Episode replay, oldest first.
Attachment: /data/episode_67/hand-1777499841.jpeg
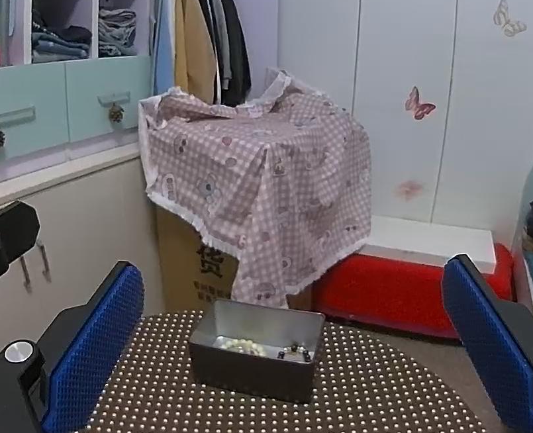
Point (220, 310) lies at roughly 1.7 ft from the camera.
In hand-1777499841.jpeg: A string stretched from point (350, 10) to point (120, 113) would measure 3.3 ft.
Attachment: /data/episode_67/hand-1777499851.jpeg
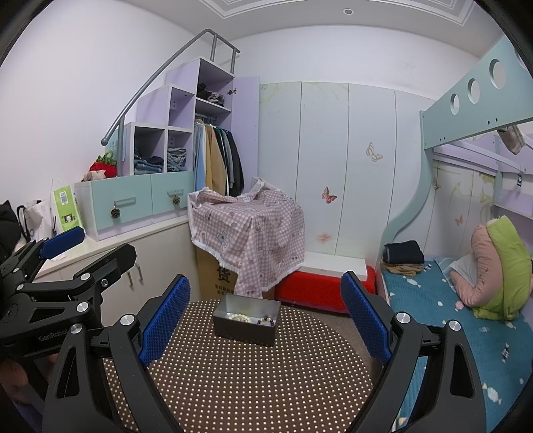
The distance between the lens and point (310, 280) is 4.7 ft.
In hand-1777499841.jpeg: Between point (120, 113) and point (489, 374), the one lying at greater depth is point (120, 113).
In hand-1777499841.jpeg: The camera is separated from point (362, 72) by 5.2 ft.
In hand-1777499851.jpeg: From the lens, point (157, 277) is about 3.4 ft away.
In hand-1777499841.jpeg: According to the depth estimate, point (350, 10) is 4.9 ft from the camera.
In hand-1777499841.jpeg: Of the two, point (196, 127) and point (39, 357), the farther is point (196, 127).
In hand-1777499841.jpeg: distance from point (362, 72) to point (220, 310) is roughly 4.5 ft
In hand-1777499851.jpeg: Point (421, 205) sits 4.2 ft from the camera.
